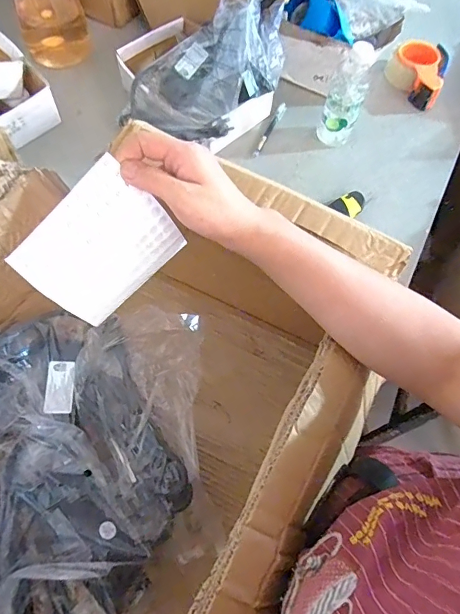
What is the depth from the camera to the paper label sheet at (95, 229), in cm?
38.2
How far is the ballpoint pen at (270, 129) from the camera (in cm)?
75.1
